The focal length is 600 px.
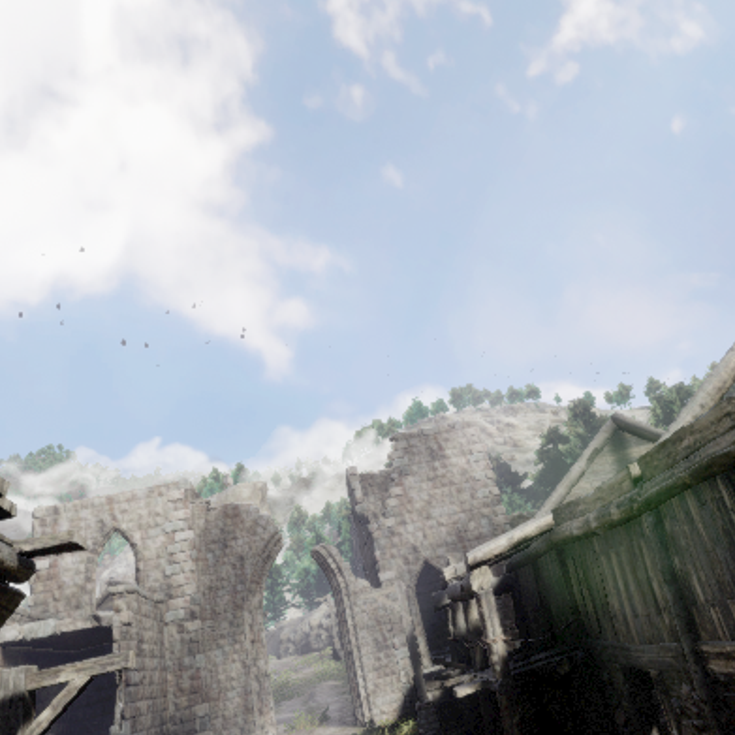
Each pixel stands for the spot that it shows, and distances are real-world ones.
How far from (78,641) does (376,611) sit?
10669 mm

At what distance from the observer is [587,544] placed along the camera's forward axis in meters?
12.8

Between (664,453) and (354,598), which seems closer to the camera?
(664,453)

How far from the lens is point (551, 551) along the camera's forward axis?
14882 millimetres

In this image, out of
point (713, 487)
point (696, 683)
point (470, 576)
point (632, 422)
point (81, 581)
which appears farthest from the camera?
point (81, 581)

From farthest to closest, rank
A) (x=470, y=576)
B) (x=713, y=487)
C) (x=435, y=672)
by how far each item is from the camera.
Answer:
(x=435, y=672) > (x=470, y=576) > (x=713, y=487)

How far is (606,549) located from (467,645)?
22.6 feet

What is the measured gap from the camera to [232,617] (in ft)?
78.9

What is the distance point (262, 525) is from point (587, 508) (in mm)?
16264

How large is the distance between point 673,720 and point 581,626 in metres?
3.51

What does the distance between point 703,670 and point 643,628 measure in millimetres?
1912

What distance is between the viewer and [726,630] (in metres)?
8.32

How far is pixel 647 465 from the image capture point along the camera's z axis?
9819mm

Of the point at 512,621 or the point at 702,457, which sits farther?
the point at 512,621

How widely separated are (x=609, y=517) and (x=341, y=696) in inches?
923

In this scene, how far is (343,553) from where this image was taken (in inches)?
3050

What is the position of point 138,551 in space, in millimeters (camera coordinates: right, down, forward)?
(-8907, 7169, 24505)

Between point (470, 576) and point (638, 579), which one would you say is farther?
point (470, 576)

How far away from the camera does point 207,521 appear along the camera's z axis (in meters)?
25.6

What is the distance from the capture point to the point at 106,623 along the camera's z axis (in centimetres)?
1897

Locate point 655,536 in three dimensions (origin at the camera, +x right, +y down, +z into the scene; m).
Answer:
(4.78, 2.76, 9.71)

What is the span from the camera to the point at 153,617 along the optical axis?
22.2m

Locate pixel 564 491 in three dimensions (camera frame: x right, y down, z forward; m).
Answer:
(6.49, 3.97, 19.29)
